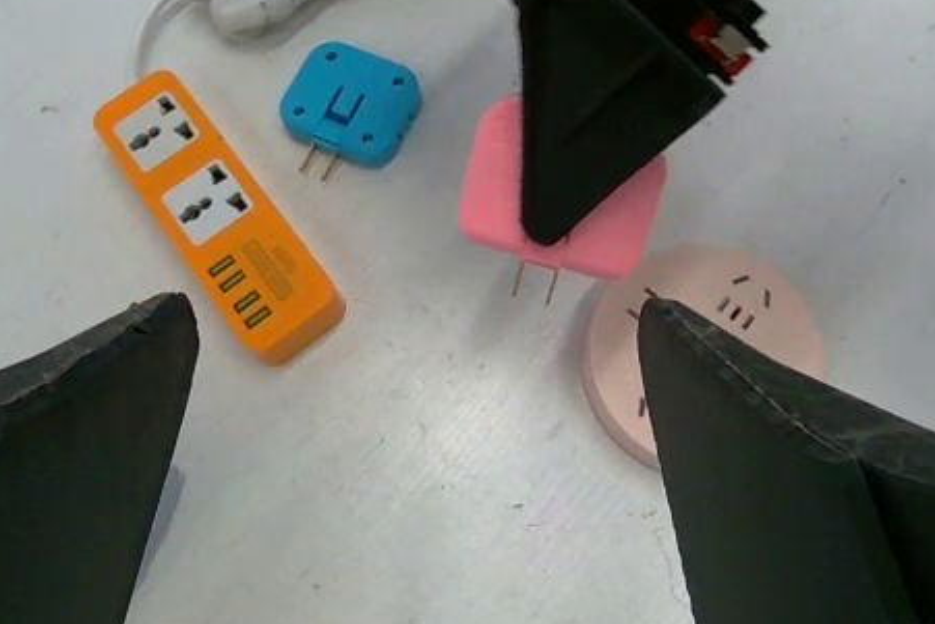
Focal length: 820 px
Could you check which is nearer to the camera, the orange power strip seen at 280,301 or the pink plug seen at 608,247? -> The closer one is the pink plug.
